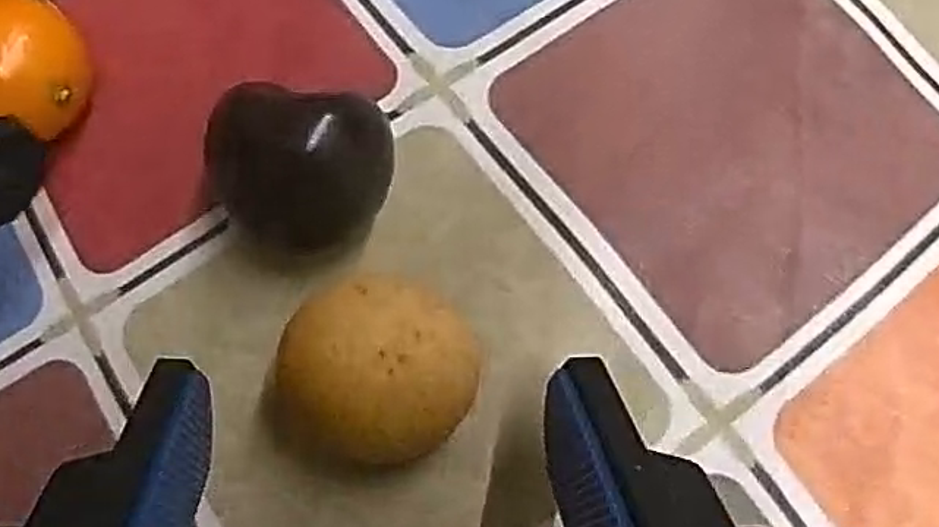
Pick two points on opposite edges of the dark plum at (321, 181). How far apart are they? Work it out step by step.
Real size: about 3.0 cm
Edge pixels: (204, 168), (389, 189)
Size in the image = sqrt((389 - 204)^2 + (189 - 168)^2) = 186 px
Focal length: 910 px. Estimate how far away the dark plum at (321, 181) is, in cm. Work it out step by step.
Distance from the camera = focal length * real size / size in the image = 910 * 3.0 / 186 = 14.7 cm
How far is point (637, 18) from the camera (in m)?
0.162
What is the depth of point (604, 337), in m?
0.136
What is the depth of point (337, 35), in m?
0.170
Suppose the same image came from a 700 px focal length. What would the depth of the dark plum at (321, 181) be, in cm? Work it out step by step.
Distance from the camera = focal length * real size / size in the image = 700 * 3.0 / 186 = 11.3 cm
